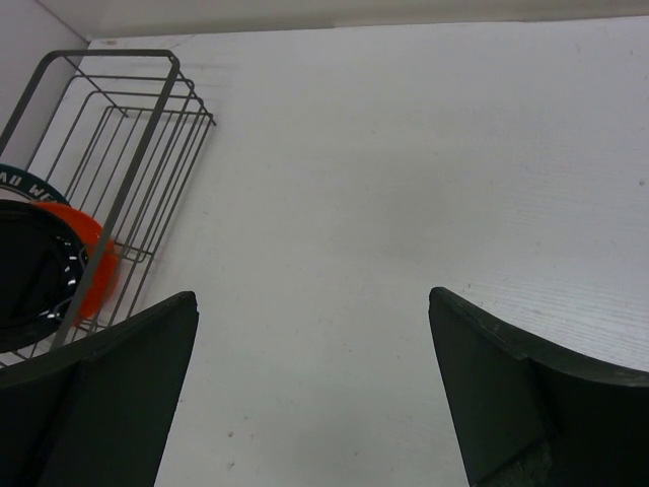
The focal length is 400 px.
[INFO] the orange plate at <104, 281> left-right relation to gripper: left
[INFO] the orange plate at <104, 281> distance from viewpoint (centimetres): 49.3
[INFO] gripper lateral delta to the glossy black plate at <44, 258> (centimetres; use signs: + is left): +27.8
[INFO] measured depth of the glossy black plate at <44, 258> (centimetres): 39.9
